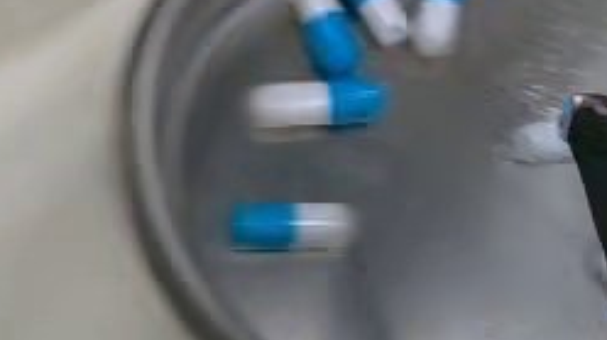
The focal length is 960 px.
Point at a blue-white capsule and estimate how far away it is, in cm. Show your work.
Location: (265, 228)
Edges: (231, 228), (356, 228)
Apparent span = 356 - 231 = 125 px
Physical span ≈ 2.2 cm
Distance = focal length * physical span / apparent span = 960 * 2.2 / 125 = 16.9 cm
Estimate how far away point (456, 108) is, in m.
0.176
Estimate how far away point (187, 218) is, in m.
0.159
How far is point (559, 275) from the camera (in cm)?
16.5
